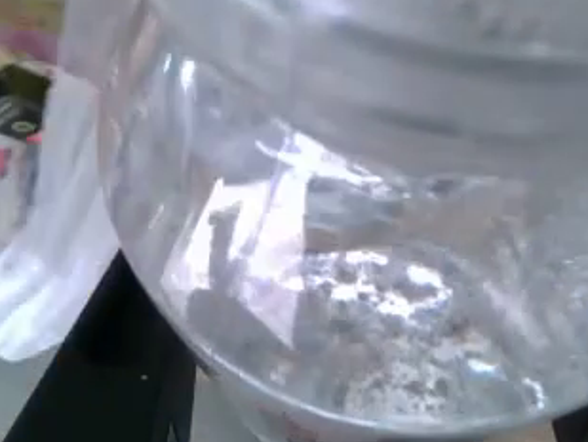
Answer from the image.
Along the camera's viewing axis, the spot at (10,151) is 52.9 cm out.
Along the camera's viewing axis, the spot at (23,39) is 50.6 cm out.
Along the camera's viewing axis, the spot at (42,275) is 46.1 cm out.
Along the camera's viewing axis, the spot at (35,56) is 51.2 cm out.
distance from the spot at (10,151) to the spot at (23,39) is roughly 9.5 cm
